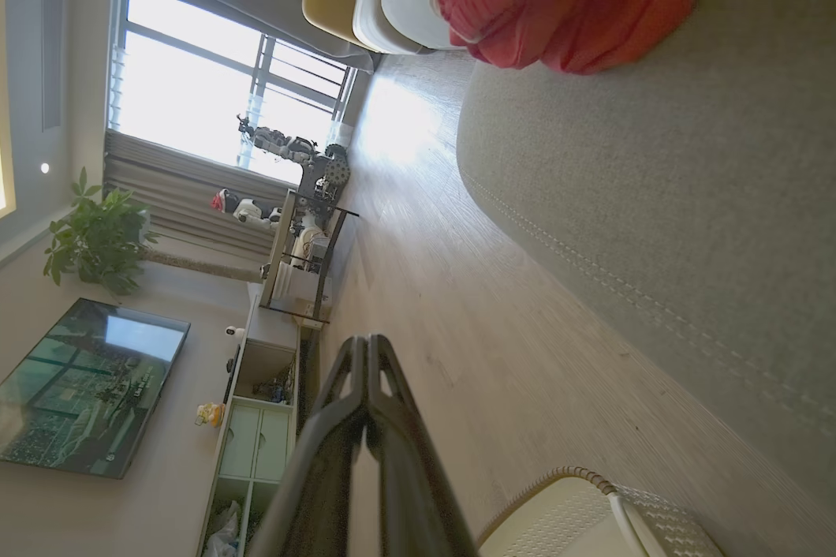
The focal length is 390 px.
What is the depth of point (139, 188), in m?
3.730
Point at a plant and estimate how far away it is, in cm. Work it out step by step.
Location: (96, 249)
Opposite edges: (81, 280), (125, 192)
Size in pixels = √((125 - 81)² + (280 - 192)²) = 98 px
Physical size ≈ 76.8 cm
Depth = focal length × physical size / size in pixels = 390 × 76.8 / 98 = 305.6 cm
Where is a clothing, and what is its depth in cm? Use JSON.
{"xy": [587, 36], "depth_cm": 24.2}
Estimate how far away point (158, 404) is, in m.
2.238
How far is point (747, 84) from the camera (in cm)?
17.7
